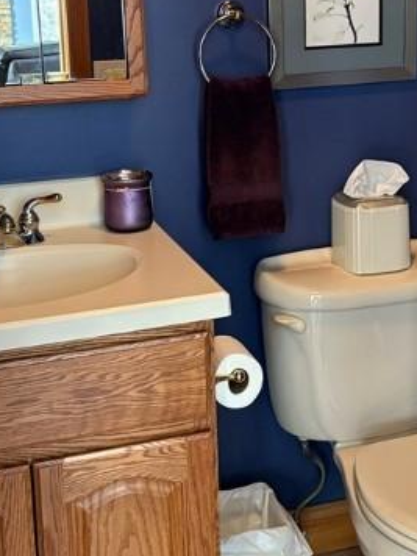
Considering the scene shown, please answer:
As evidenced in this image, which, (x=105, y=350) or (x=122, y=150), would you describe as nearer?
(x=105, y=350)

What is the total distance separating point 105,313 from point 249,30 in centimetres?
81

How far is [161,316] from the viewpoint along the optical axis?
147 centimetres

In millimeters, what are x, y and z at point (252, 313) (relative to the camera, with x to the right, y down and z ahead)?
(98, 76, 2141)

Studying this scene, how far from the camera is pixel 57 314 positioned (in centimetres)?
143

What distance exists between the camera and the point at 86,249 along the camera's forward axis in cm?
182

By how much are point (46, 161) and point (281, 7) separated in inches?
23.4

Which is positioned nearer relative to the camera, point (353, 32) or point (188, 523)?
point (188, 523)

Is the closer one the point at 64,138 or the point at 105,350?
the point at 105,350

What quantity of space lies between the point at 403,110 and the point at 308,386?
66 centimetres

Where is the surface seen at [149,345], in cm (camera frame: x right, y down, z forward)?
(-9, 10, 150)

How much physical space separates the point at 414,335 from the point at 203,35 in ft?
2.53

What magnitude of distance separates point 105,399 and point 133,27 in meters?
0.77

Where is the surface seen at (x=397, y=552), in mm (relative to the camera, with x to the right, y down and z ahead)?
(333, 476, 1723)

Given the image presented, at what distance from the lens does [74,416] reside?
4.93ft

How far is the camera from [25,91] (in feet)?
5.98

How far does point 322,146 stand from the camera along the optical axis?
209 centimetres

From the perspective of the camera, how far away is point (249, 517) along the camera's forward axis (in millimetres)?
2163

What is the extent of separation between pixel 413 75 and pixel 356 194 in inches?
12.1

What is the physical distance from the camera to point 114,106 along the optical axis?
1.92 metres

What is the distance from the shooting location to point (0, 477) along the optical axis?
4.90ft
